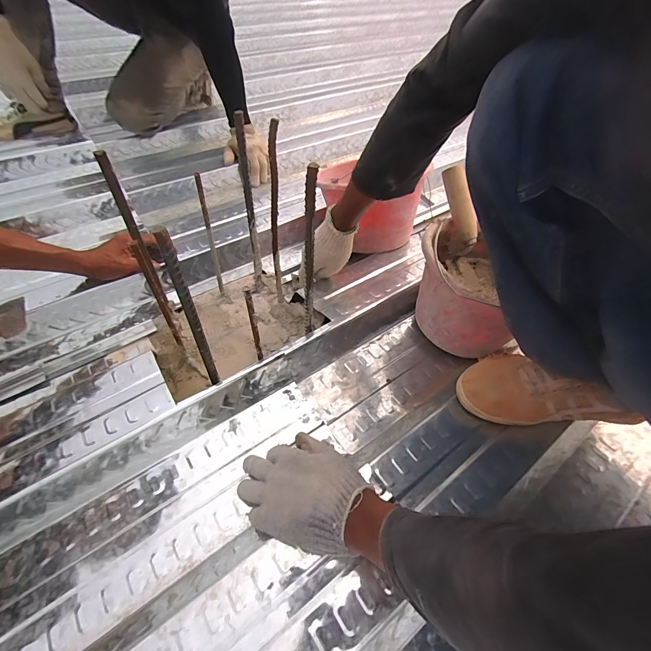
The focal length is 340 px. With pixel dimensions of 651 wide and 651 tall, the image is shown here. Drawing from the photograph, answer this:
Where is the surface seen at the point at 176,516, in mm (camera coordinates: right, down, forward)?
(-186, 239, 420)

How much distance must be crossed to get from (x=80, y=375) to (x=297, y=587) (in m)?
0.47

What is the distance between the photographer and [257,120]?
1.17 meters

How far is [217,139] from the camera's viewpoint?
3.733 ft

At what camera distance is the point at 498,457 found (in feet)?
1.46

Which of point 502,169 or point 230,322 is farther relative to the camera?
point 230,322

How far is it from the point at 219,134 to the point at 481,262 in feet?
3.21

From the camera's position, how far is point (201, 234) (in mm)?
722

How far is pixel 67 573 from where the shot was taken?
37.8 cm

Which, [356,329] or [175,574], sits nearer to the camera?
[175,574]

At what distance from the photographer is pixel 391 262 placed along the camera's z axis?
702 millimetres

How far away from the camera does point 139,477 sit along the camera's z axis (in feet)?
1.46

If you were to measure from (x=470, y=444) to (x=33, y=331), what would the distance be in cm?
72.4

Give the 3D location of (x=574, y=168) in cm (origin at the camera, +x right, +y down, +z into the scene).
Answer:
(19.0, -12.0, 25.6)

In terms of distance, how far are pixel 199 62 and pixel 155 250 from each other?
779 mm

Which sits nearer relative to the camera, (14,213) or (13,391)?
(13,391)

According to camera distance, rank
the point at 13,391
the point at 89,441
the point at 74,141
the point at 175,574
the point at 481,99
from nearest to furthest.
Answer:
the point at 481,99 → the point at 175,574 → the point at 89,441 → the point at 13,391 → the point at 74,141

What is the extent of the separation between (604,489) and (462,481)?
221mm

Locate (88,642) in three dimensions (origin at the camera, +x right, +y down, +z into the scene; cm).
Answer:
(-24.5, 32.7, 34.7)

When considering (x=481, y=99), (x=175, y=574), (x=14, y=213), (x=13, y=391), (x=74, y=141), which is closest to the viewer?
(x=481, y=99)

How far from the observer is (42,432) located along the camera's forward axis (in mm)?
435

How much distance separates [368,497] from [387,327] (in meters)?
0.34

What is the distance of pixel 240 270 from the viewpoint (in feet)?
2.40
